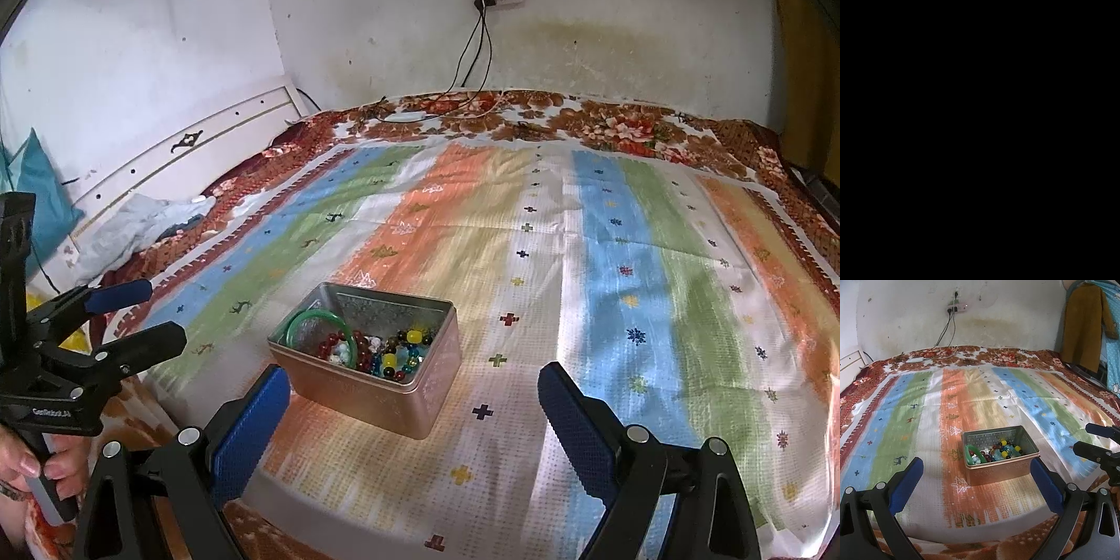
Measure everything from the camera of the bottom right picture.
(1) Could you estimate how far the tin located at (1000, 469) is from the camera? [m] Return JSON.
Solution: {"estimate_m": 0.222}
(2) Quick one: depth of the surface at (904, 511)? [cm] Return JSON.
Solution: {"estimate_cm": 17.1}
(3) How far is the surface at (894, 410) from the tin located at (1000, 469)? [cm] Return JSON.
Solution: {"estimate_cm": 42.9}
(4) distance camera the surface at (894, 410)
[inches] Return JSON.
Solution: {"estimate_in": 16.6}
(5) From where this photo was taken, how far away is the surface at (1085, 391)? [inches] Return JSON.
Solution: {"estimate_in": 27.8}
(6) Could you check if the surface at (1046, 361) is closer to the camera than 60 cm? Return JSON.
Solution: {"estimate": false}
